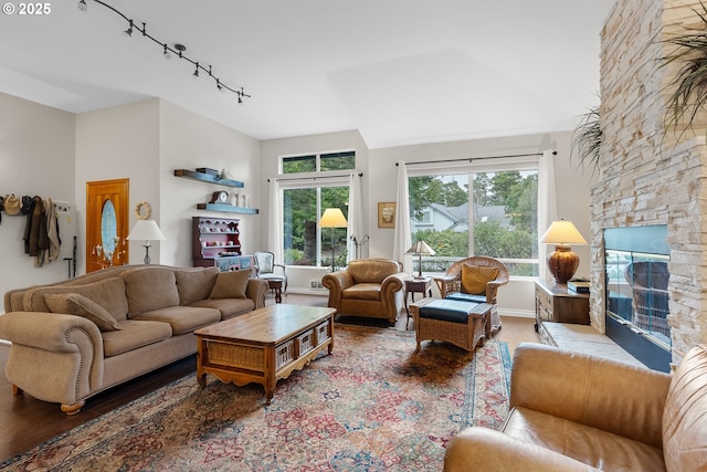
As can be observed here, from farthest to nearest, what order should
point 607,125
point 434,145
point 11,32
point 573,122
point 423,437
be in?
point 434,145
point 573,122
point 11,32
point 607,125
point 423,437

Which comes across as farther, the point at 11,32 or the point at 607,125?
the point at 11,32

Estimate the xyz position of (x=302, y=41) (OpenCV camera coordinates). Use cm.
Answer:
(-53, -199, 342)

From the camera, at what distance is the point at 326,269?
20.9 feet

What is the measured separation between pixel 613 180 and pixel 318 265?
15.9ft

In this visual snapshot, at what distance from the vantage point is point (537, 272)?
4859 mm

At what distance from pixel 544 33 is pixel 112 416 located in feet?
15.1

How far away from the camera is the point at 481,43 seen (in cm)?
347

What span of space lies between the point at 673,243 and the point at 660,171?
0.44 m

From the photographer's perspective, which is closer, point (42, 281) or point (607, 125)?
point (607, 125)

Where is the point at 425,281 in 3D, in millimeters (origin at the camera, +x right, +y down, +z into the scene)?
(991, 620, 4578)

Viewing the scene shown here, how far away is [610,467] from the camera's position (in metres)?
1.10

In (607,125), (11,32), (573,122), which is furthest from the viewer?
(573,122)

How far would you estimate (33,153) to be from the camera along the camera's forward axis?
4.82m

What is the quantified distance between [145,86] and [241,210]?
92.6 inches

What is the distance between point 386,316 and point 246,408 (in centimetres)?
232

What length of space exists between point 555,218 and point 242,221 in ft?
17.2

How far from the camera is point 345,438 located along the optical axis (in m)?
1.93

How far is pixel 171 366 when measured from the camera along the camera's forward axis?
3.03m

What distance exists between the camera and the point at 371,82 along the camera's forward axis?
14.0 ft

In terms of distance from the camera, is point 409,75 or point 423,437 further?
point 409,75

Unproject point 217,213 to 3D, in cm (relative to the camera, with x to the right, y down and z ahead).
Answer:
(-235, -38, 575)

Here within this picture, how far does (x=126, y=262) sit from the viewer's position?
4969 mm
